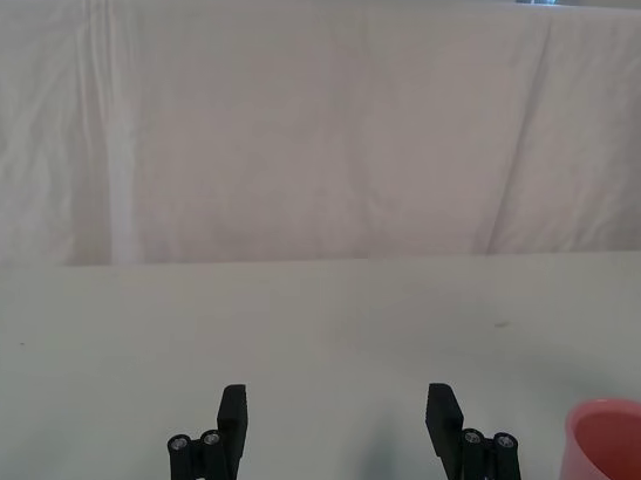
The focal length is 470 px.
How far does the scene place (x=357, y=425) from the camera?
344mm

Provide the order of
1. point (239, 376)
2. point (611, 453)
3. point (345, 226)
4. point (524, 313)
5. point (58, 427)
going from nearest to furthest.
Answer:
point (611, 453)
point (58, 427)
point (239, 376)
point (524, 313)
point (345, 226)

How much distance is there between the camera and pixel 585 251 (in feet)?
2.266

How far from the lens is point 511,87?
0.574 meters

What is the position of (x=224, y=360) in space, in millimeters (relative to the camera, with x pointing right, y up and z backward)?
(-84, -105, -405)

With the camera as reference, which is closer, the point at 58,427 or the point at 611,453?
the point at 611,453

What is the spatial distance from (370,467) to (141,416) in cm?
17.1

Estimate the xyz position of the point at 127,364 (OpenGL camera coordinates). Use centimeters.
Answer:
(-16.5, -10.7, -39.2)

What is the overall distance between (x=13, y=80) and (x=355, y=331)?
17.73 inches

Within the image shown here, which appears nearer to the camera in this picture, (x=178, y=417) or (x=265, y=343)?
(x=178, y=417)

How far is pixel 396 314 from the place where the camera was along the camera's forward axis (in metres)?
0.481

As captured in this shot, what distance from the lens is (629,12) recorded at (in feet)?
1.851

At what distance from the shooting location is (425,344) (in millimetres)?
436

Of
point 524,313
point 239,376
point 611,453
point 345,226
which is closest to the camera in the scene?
point 611,453

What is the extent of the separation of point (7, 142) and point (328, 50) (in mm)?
378

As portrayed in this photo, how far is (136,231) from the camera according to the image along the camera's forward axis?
1.921 ft

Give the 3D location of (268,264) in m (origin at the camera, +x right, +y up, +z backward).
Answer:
(-0.064, -0.030, -0.574)

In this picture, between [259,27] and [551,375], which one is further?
[259,27]

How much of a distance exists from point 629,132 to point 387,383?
1.684 feet

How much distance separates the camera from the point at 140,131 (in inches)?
20.95

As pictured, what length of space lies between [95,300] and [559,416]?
44.4 centimetres

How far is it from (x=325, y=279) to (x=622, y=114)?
45.5 cm

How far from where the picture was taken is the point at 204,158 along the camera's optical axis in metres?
0.557
